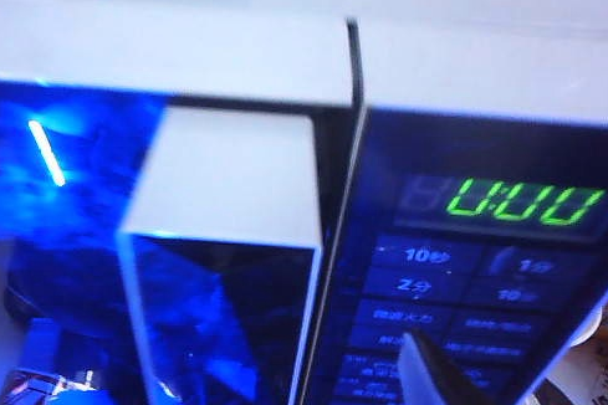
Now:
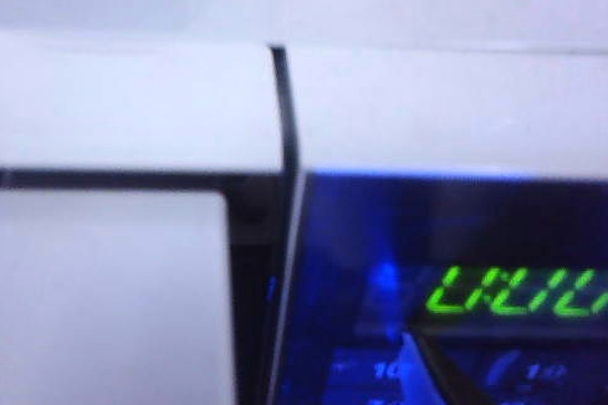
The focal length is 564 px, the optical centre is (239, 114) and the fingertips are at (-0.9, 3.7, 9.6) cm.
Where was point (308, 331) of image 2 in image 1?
[361, 220]
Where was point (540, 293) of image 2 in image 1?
[531, 205]
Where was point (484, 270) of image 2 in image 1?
[490, 184]
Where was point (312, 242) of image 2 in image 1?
[368, 156]
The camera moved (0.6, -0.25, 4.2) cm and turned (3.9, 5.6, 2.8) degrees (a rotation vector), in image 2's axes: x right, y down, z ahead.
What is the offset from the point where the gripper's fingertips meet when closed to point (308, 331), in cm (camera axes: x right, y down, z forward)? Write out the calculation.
In image 1: (361, 220)
Lens distortion: small
Without the rotation = (361, 220) rotated by (-3.9, -5.6, -2.8) degrees = (312, 253)
Shift in y = 253 − 331 = -78 px
Pixels from centre = 253 − 114 = 139 px
Depth = (focal length × move down − pixels from centre × move ahead) ÷ shift = (564 × (-0.25) − 139 × 4.2) ÷ (-78) = (-141 − 583.8) ÷ (-78) = -724.8 ÷ (-78) = 9.3 cm
Right of the camera = (x − centre x) × depth ÷ focal length = (308 − 239) × 9.3 ÷ 564 = 1.1 cm
Down from the camera = (y − centre y) × depth ÷ focal length = (331 − 114) × 9.3 ÷ 564 = 3.6 cm
Offset = (right, down, depth) − fingertips = (1.1, 3.6, 9.3) − (-0.9, 3.7, 9.6) = (2.0, -0.1, -0.3) cm
Between the fingers? maybe
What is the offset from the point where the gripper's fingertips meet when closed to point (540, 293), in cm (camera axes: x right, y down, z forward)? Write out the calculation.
In image 1: (531, 205)
Lens distortion: small
Without the rotation = (531, 205) rotated by (-3.9, -5.6, -2.8) degrees = (472, 227)
Shift in x = 472 − 540 = -68 px
Pixels from centre = 472 − 239 = 233 px
Depth = (focal length × move right − pixels from centre × move ahead) ÷ shift = (564 × 0.6 − 233 × 4.2) ÷ (-68) = (338.4 − 978.6) ÷ (-68) = -640.2 ÷ (-68) = 9.4 cm
Right of the camera = (x − centre x) × depth ÷ focal length = (540 − 239) × 9.4 ÷ 564 = 5.0 cm
Down from the camera = (y − centre y) × depth ÷ focal length = (293 − 114) × 9.4 ÷ 564 = 3.0 cm
Offset = (right, down, depth) − fingertips = (5.0, 3.0, 9.4) − (-0.9, 3.7, 9.6) = (5.9, -0.7, -0.2) cm
Between the fingers? no
